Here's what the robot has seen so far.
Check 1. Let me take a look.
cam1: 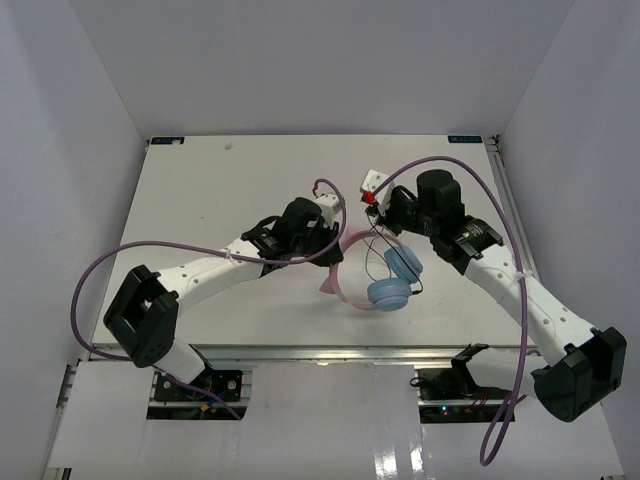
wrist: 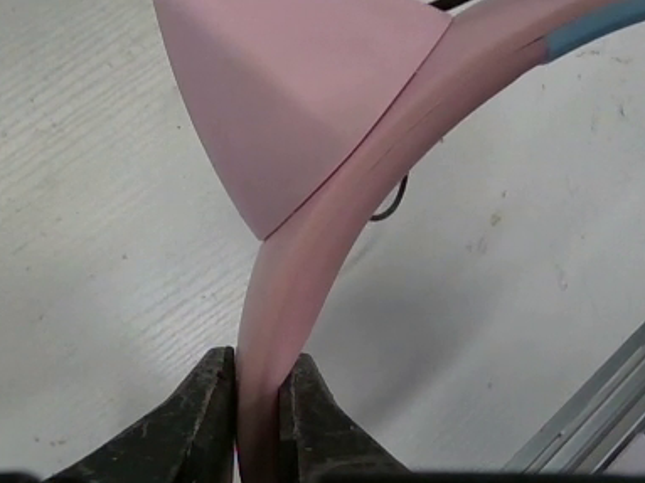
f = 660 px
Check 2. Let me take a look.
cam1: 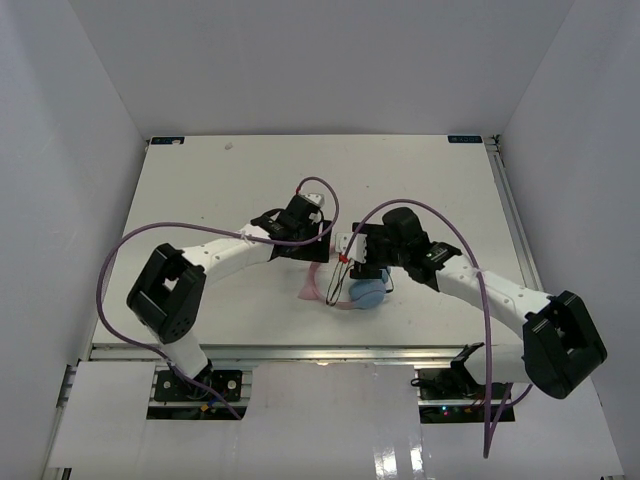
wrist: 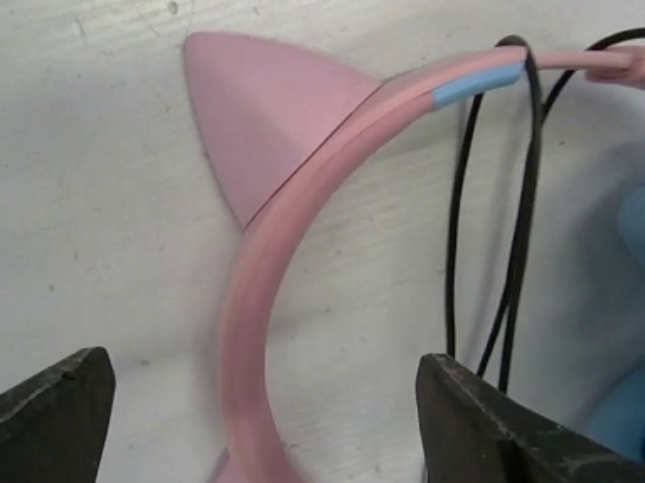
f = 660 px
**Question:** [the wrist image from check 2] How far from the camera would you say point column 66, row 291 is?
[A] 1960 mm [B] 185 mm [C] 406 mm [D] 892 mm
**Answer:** [B]

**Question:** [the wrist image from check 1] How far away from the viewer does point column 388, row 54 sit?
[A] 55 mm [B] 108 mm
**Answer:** [B]

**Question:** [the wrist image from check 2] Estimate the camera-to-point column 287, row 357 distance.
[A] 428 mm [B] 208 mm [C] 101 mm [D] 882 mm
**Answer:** [B]

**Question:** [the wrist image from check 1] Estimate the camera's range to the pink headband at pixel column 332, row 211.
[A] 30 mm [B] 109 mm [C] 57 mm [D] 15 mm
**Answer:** [B]

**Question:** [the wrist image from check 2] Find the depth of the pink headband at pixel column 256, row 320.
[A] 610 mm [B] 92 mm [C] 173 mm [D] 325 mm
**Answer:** [C]

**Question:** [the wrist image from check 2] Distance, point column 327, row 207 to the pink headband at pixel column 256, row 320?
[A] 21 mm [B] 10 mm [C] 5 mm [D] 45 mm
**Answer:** [D]

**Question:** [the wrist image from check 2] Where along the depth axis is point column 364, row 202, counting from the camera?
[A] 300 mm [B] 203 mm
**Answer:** [B]

